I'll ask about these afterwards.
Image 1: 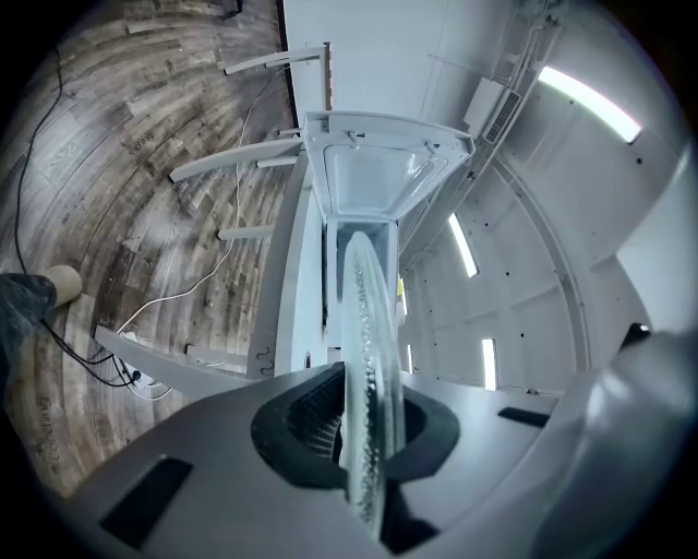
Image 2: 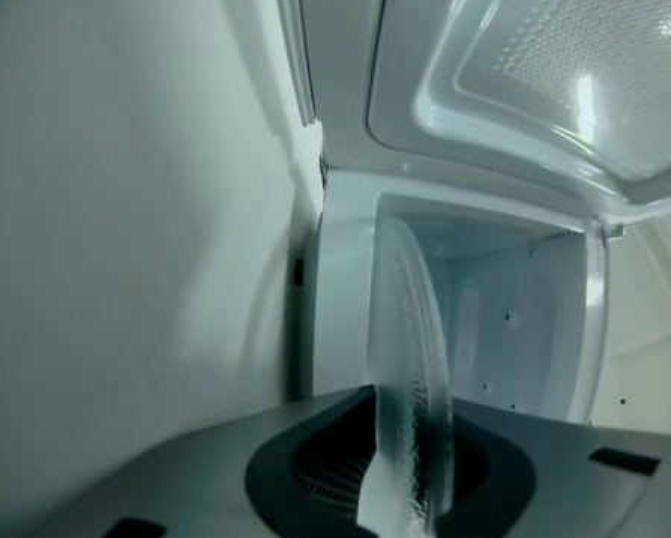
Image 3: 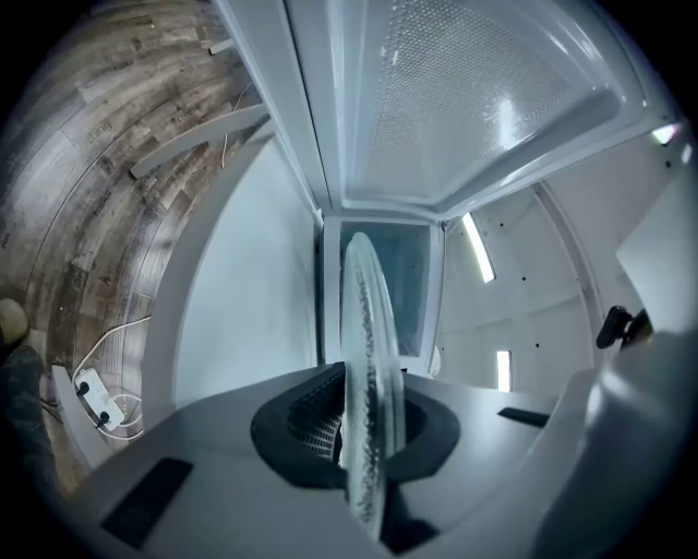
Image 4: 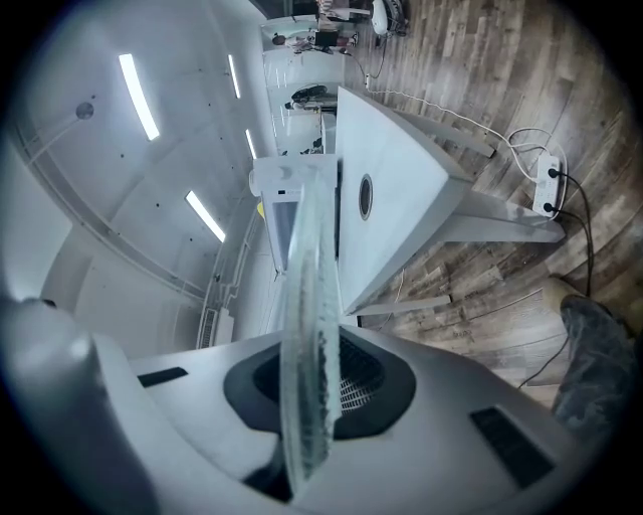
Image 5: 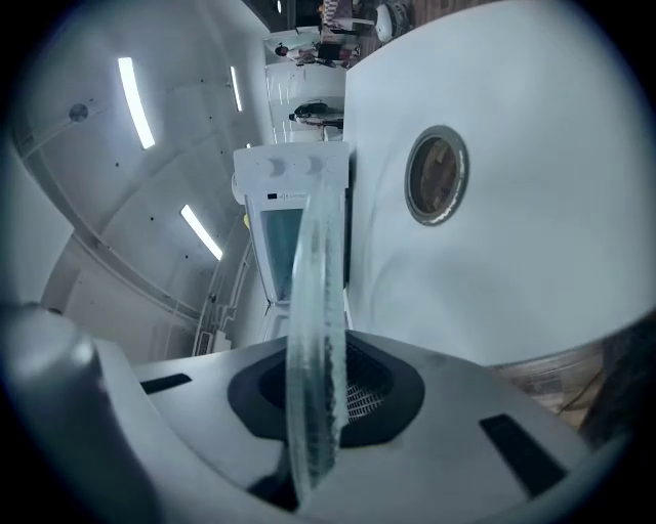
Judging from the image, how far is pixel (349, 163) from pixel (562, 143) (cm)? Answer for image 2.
The distance is about 10 cm.
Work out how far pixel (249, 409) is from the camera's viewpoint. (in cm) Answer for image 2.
I'd estimate 9 cm.
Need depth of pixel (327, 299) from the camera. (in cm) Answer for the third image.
Estimated at 30 cm.
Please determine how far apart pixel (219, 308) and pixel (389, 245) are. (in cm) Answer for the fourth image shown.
That's roughly 373 cm.
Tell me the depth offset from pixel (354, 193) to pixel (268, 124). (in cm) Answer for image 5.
Pixel (268, 124) sits 305 cm further back.
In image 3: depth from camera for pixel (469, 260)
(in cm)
It's 307 cm away.
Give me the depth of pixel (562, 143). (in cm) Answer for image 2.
Looks like 6 cm.
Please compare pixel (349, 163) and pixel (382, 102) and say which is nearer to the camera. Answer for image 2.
The nearer one is pixel (382, 102).
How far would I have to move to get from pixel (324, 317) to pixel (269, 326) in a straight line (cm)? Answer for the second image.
Around 3 cm.
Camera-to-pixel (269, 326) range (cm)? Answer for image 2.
Around 11 cm.
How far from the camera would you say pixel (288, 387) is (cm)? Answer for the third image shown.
7 cm.
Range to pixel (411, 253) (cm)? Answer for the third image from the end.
The camera is 43 cm from pixel (411, 253).
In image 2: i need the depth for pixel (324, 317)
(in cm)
Its depth is about 12 cm.
